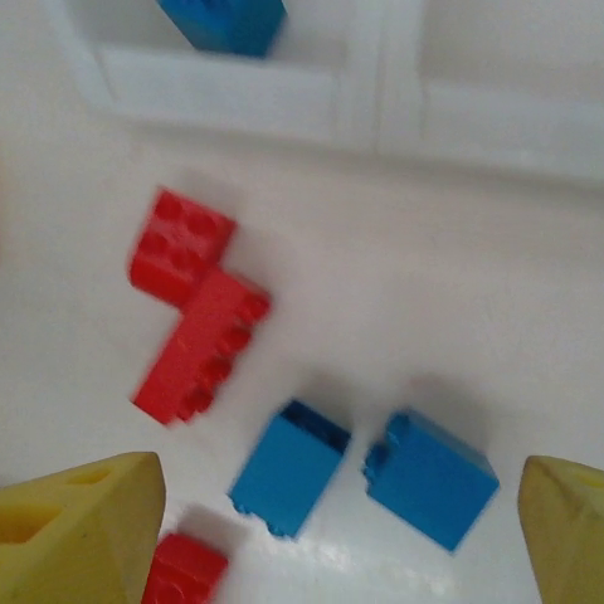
Input: lateral offset of the tray at (439,121) from the gripper fingers, in inches? Digits only. Use signs: + is right.
Output: 1.3
Input: Still short of the tray at (439,121) after the jaws advance 7 inches straight ahead?
Output: Nope
